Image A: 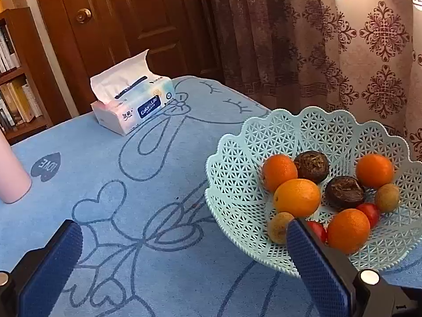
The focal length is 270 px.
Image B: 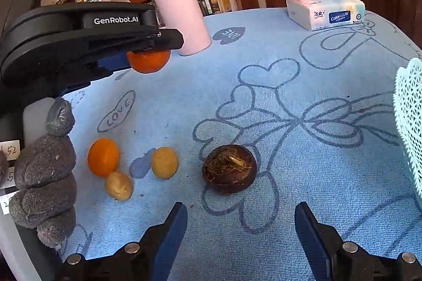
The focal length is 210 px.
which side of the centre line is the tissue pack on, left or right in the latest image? right
